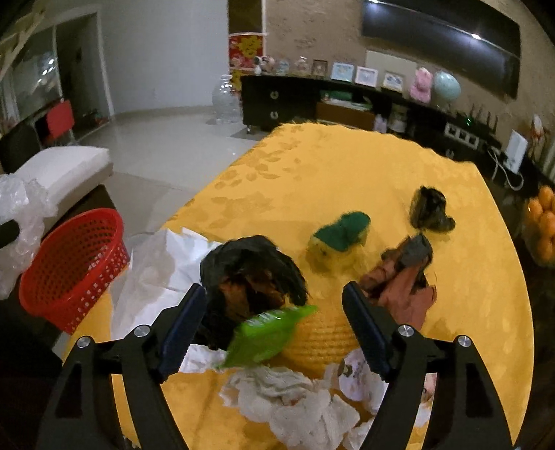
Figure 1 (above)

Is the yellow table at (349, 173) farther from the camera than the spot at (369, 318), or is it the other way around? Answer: yellow table at (349, 173)
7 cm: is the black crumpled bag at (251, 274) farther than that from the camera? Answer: Yes
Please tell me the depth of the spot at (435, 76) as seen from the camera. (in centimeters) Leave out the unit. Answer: 84.2
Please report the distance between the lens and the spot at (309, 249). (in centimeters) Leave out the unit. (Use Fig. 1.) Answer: 22.9
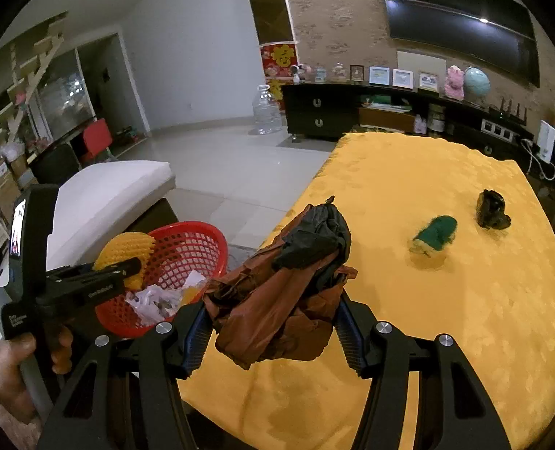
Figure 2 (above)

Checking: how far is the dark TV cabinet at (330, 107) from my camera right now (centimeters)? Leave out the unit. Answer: 124.4
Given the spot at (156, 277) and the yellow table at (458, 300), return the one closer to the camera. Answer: yellow table at (458, 300)
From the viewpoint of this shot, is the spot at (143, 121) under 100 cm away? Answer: No
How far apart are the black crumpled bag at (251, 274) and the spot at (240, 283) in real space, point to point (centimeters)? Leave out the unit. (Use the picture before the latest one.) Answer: 0.9
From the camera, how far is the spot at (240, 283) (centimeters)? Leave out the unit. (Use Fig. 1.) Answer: 13.5
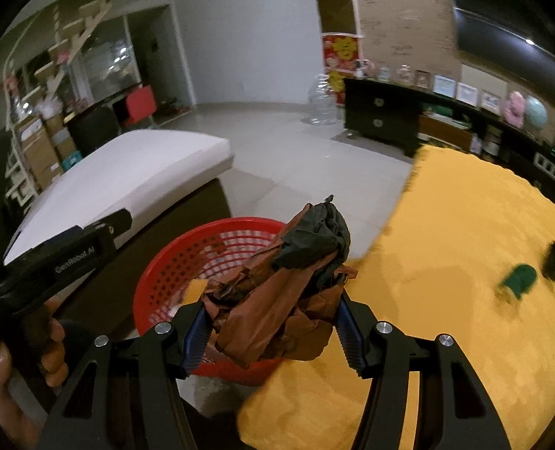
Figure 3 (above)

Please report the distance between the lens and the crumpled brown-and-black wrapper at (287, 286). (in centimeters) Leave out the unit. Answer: 8.9
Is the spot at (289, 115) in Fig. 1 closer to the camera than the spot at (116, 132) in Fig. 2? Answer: Yes
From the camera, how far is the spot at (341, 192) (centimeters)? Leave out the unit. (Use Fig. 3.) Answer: 98.3
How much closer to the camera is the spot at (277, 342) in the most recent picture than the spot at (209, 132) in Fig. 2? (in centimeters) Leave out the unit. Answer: 212.5
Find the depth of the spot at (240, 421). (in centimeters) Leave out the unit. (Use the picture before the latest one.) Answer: 12.8
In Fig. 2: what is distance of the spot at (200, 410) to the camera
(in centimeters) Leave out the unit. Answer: 13.6
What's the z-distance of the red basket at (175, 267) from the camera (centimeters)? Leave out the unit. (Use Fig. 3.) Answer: 27.2
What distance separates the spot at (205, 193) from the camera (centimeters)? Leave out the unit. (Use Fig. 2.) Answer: 121.4
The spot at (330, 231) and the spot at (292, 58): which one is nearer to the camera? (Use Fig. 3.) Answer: spot at (330, 231)
